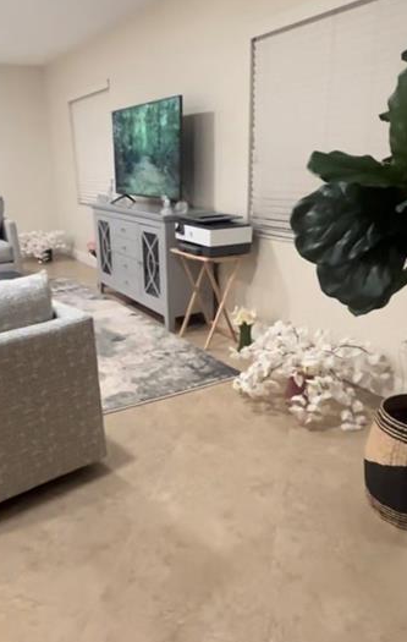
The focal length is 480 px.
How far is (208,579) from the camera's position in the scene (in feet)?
4.88

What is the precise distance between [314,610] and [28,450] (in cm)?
108

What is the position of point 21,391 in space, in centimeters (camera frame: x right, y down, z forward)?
(-65, 25, 166)

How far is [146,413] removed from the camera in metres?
2.45

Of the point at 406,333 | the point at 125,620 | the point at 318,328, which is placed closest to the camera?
the point at 125,620

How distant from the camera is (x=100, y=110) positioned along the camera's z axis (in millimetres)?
4940

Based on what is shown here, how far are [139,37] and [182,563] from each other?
4025 millimetres

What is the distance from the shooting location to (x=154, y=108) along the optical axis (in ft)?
11.9

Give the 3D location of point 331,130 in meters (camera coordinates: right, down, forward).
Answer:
(0.67, -1.00, 2.59)

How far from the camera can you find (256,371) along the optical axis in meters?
2.53

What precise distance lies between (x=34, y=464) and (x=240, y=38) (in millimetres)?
2747

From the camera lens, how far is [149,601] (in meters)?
1.41

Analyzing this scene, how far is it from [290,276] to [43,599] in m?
2.19

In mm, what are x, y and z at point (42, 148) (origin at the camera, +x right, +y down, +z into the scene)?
(-2153, -2292, 6296)

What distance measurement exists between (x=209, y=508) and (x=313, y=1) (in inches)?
98.5

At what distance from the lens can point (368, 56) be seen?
2356mm

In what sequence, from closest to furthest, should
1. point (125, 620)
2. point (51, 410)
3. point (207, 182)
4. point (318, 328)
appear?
point (125, 620) < point (51, 410) < point (318, 328) < point (207, 182)

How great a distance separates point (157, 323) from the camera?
3.74m

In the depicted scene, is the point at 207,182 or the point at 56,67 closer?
the point at 207,182

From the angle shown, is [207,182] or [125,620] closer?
[125,620]

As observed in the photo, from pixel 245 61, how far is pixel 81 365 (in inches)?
89.0

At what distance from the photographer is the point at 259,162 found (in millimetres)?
3069
